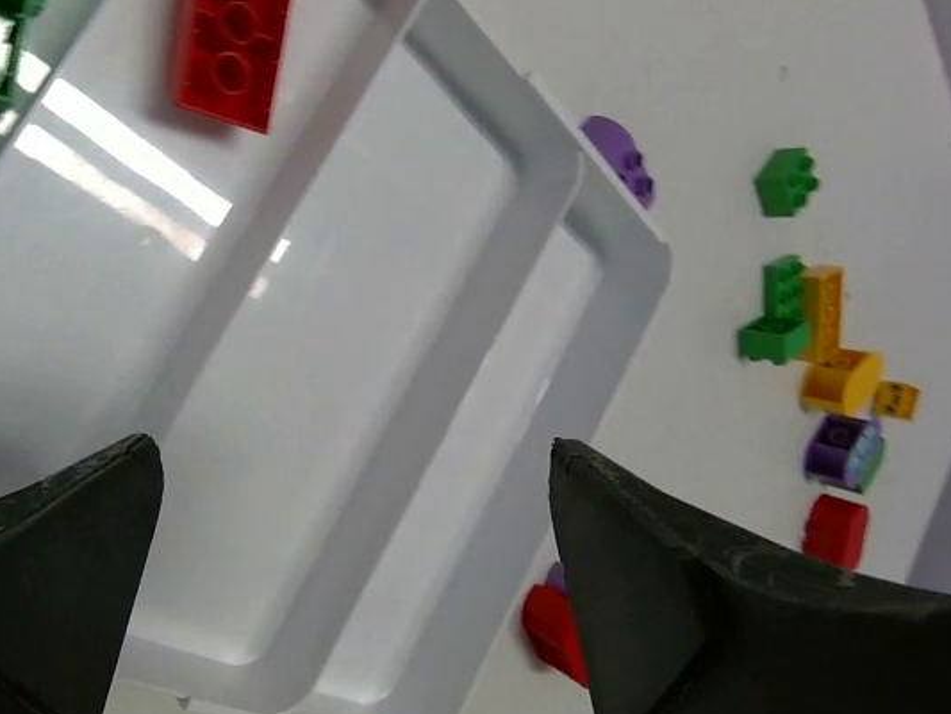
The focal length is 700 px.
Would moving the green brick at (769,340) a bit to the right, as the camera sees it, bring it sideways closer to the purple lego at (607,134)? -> No
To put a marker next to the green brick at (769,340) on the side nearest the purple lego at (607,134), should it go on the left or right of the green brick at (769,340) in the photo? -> Left
